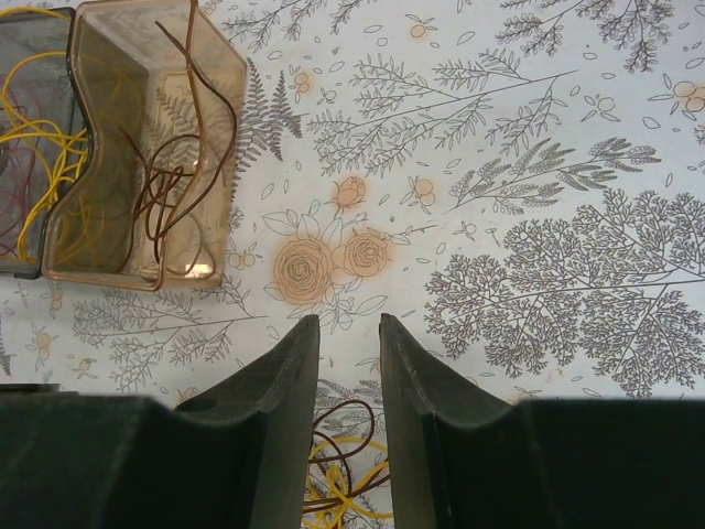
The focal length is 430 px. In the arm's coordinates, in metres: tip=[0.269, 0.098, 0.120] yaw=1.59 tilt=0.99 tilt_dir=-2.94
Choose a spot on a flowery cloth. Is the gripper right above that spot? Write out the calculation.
Flowery cloth: at (476, 170)
Spot straight below the gripper: (401, 319)
Offset right in the image ≈ 0.045 m
Offset up in the image ≈ 0.085 m
Image right, in the arm's axes = (cos(yaw), sin(yaw)) = (cos(1.59), sin(1.59)) = (-0.019, 1.000)
Image up, in the arm's axes = (-sin(yaw), cos(yaw)) = (-1.000, -0.019)
Move = offset right × image right + offset up × image up = 0.045 × (-0.019, 1.000) + 0.085 × (-1.000, -0.019) = (-0.086, 0.043) m
New position = tip + move = (0.269, 0.098) + (-0.086, 0.043) = (0.183, 0.141) m
Distance to move = √((-0.086)² + 0.043²) = 0.096 m
Lined up (within 0.02 m)? 0.096 ≥ 0.02, so no
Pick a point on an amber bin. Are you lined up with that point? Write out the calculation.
Amber bin: at (143, 98)
Spot straight below the gripper: (401, 319)
Offset right in the image ≈ -0.180 m
Offset up in the image ≈ 0.153 m
Image right, in the arm's axes = (cos(yaw), sin(yaw)) = (cos(1.59), sin(1.59)) = (-0.019, 1.000)
Image up, in the arm's axes = (-sin(yaw), cos(yaw)) = (-1.000, -0.019)
Move = offset right × image right + offset up × image up = -0.180 × (-0.019, 1.000) + 0.153 × (-1.000, -0.019) = (-0.150, -0.183) m
New position = tip + move = (0.269, 0.098) + (-0.150, -0.183) = (0.119, -0.085) m
Distance to move = √((-0.150)² + (-0.183)²) = 0.237 m
Lined up (within 0.02 m)? 0.237 ≥ 0.02, so no
